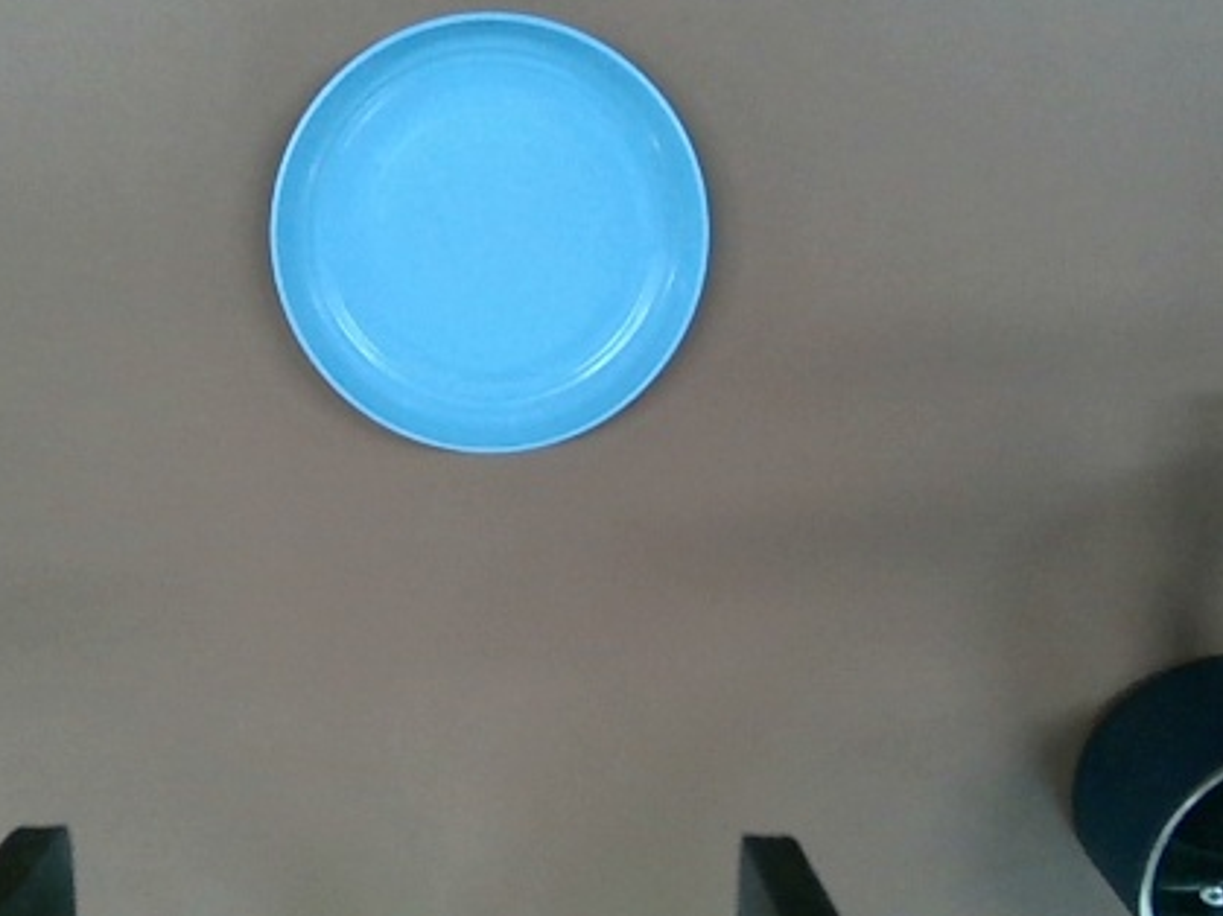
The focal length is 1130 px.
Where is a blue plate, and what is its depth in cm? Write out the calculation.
Pixel: (488, 211)
Opposite edges: (272, 233), (707, 233)
Apparent span = 707 - 272 = 435 px
Physical span ≈ 19.9 cm
Depth = focal length × physical span / apparent span = 1130 × 19.9 / 435 = 51.7 cm
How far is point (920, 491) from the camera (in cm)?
57.0
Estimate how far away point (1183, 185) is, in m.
0.525
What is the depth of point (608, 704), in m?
0.605
